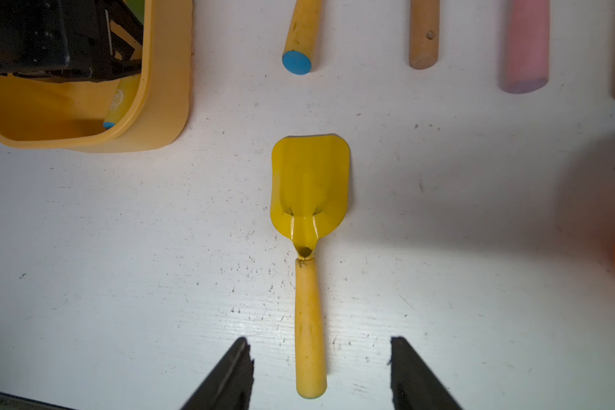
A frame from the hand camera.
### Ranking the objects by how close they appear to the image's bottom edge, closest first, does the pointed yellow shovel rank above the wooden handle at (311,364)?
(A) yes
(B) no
B

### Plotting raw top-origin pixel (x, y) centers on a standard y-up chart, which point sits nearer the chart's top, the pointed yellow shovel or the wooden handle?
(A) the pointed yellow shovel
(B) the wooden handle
B

